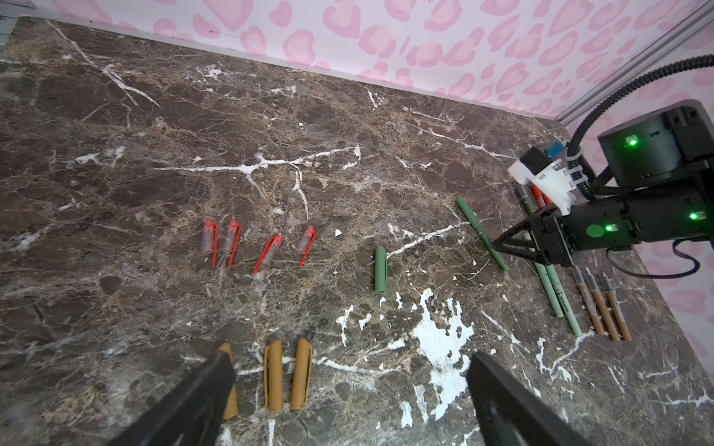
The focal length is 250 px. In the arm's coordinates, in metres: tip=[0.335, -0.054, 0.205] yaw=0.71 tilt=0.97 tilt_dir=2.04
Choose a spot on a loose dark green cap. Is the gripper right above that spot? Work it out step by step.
Loose dark green cap: at (380, 270)
Going straight down, the gripper lands at: (282, 361)
Error right in the image ≈ 0.113 m
Error up in the image ≈ 0.098 m
Image right, in the arm's axes = (cos(yaw), sin(yaw)) = (cos(0.71), sin(0.71)) = (0.758, 0.652)
Image up, in the arm's axes = (-sin(yaw), cos(yaw)) = (-0.652, 0.758)
Move = error right × image right + error up × image up = 0.113 × (0.758, 0.652) + 0.098 × (-0.652, 0.758) = (0.022, 0.148) m
Target = tip + move = (0.335, -0.054) + (0.022, 0.148) = (0.357, 0.094) m
Distance to move = √(0.022² + 0.148²) = 0.150 m
Lined up (within 0.02 m)? 0.150 ≥ 0.02, so no
